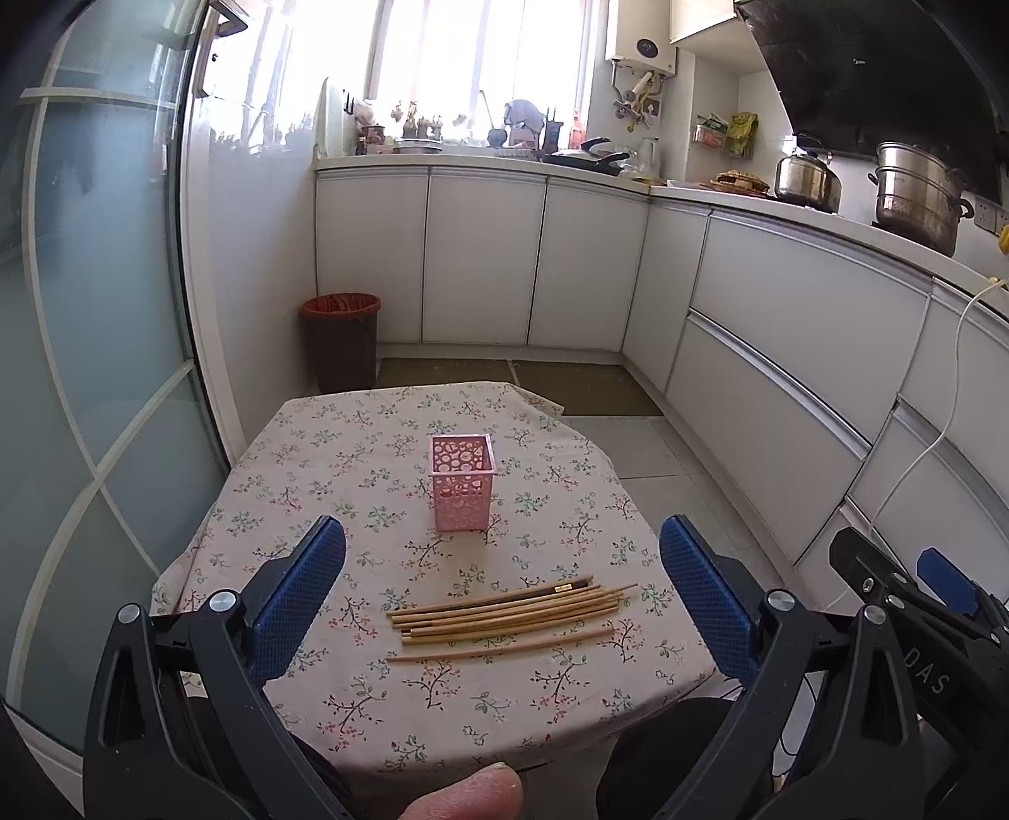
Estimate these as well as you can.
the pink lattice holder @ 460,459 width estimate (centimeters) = 6.7
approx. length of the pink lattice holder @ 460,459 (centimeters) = 11.9
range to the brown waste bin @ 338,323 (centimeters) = 105.4
